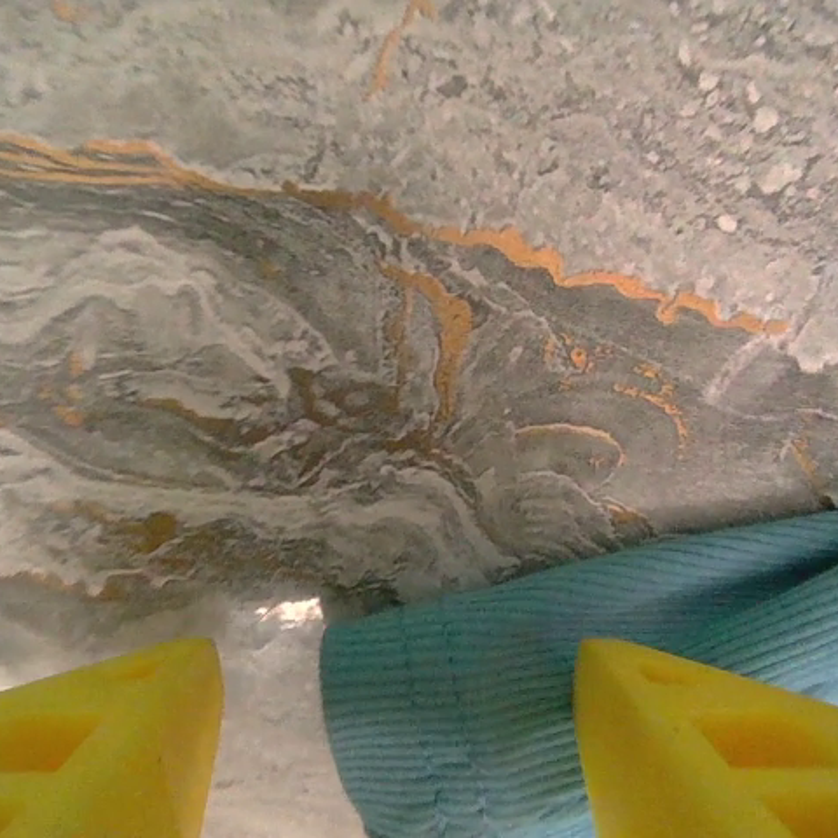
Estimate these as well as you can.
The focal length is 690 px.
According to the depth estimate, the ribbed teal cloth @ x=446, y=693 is 0.10 meters from the camera.
